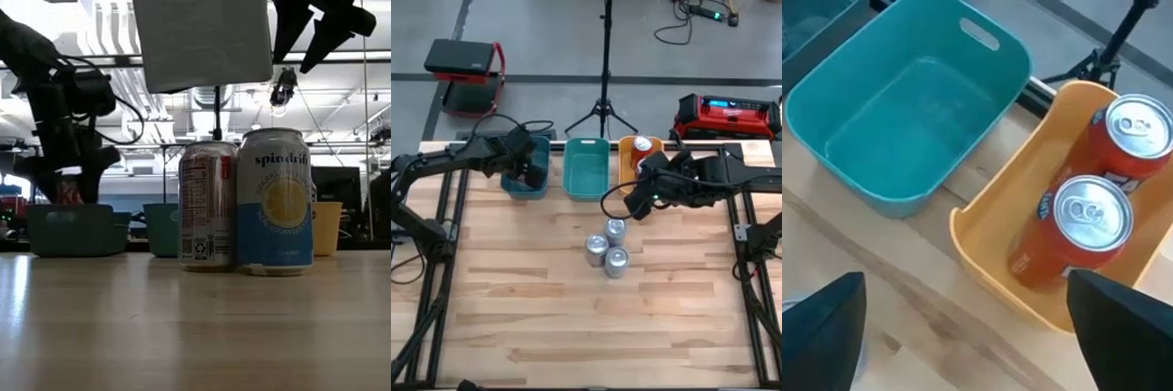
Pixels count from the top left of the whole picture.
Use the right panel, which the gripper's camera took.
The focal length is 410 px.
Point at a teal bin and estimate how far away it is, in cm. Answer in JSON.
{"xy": [915, 106], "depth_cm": 43.2}
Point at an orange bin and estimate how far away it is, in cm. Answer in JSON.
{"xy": [978, 238], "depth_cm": 38.8}
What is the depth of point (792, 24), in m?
0.46
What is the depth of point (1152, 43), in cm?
158.7
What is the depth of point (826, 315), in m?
0.08
